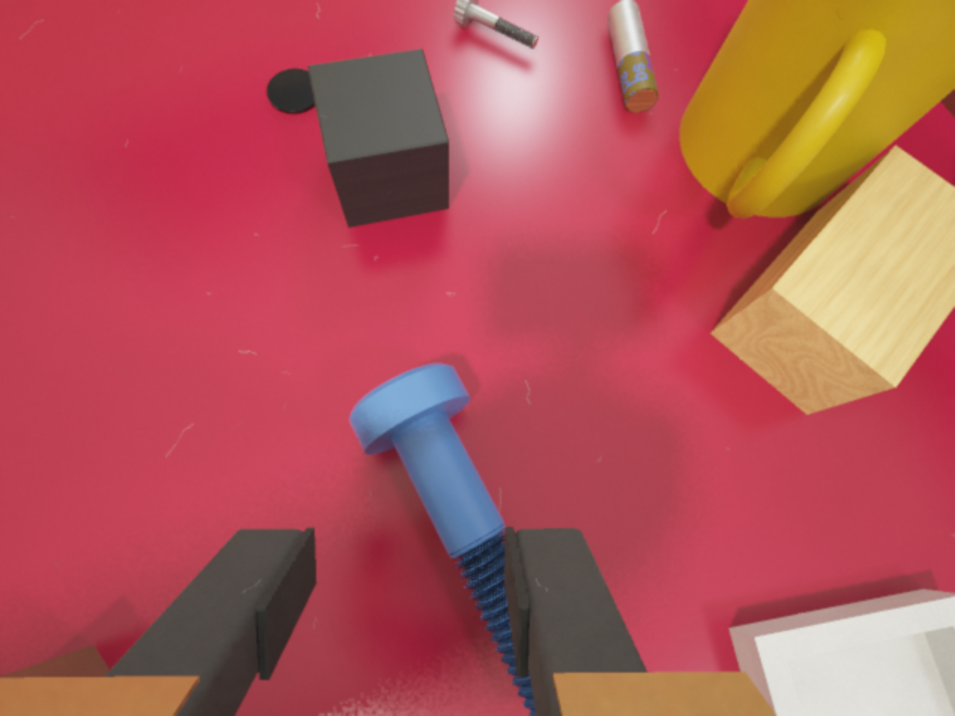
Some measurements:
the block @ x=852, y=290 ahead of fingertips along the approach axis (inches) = 2.8
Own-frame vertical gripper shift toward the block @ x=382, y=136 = up
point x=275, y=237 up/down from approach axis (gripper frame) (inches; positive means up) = 2.8
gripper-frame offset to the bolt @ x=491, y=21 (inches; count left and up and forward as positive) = (-0.9, 6.6, 6.3)
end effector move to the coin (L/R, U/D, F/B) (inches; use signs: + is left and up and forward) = (2.5, 5.3, 5.8)
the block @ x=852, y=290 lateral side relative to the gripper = right
